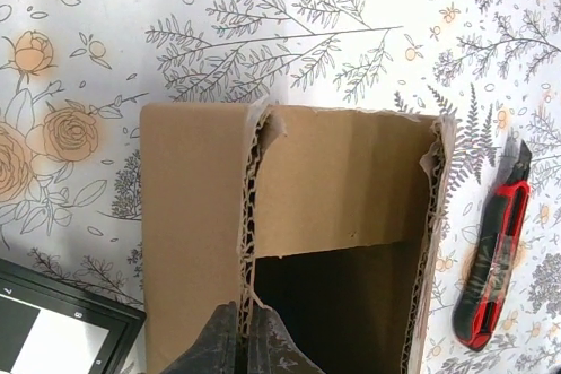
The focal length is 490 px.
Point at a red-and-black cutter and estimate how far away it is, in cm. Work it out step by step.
Position in the image: (479, 305)
Endpoints: (467, 344), (527, 146)
Apparent size = sqrt((527 - 467)^2 + (344 - 146)^2) = 207 px
Actual size: about 16.6 cm
Distance from the camera = focal length * actual size / apparent size = 490 * 16.6 / 207 = 39.3 cm
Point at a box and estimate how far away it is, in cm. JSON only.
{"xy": [289, 190], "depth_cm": 15.9}
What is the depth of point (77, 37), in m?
0.234
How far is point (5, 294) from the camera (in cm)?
22.8
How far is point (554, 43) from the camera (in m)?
0.385
